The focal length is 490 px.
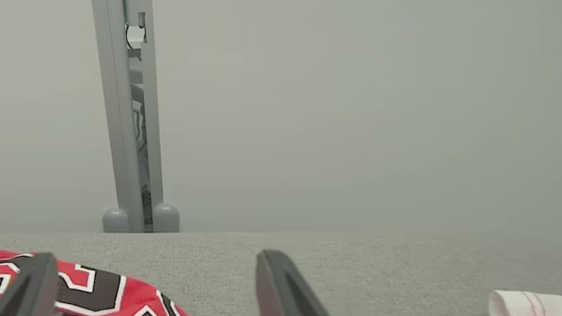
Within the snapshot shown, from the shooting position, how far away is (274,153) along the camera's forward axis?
685 millimetres

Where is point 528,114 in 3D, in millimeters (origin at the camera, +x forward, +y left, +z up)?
(705, -293, 49)

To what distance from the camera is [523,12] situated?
0.659 metres

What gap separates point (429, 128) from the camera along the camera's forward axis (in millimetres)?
697

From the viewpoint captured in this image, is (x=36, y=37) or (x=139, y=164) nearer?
(x=36, y=37)

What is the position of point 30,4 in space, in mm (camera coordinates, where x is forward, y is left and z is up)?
(567, 298, 189)

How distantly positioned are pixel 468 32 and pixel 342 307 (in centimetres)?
44.6

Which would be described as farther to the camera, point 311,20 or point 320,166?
point 320,166

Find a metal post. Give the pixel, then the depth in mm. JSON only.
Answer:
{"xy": [125, 24], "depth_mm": 604}

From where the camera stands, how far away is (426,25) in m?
0.650

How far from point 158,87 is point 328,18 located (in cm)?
21.7

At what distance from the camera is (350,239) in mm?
411

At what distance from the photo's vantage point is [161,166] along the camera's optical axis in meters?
0.672

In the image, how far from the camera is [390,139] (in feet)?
2.282

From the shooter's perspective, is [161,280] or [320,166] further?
[320,166]

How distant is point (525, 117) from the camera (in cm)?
70.5

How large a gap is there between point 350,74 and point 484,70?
0.506ft

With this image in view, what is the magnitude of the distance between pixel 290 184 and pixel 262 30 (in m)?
0.206
